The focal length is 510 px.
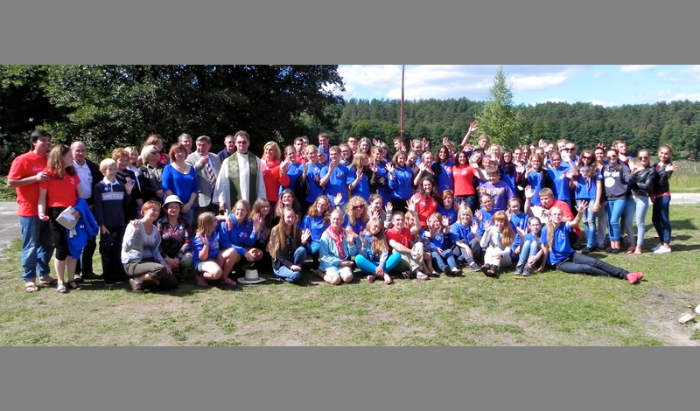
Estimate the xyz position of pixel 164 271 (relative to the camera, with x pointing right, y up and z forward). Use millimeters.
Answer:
(-2108, -749, 5730)

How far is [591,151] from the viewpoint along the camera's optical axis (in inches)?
313

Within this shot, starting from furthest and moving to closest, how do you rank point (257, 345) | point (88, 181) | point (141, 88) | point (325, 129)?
point (325, 129), point (141, 88), point (88, 181), point (257, 345)

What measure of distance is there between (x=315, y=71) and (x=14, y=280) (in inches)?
668

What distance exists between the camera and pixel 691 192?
58.5 feet

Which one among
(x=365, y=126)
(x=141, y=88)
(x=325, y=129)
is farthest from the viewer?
(x=365, y=126)

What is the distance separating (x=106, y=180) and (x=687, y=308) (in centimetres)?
663

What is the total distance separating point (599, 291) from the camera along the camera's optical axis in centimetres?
588

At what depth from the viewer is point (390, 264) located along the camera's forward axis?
6.50 metres

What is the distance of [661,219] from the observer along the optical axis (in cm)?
809

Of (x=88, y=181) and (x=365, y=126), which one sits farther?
(x=365, y=126)

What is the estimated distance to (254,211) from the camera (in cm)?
649

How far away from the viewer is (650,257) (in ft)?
25.2

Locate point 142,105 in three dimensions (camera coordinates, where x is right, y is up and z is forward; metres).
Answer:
(-7.43, 3.58, 18.06)

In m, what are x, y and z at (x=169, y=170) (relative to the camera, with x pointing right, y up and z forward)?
(-2.28, 0.45, 6.38)

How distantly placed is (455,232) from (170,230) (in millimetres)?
3774

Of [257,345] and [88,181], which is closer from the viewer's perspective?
[257,345]

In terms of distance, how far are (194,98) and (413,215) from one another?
1427 cm

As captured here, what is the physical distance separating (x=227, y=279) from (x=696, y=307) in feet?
16.9

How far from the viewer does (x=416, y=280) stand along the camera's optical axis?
648 cm

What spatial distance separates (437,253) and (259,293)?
8.07 ft

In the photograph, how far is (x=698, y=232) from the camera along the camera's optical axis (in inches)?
390

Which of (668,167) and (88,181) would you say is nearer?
(88,181)
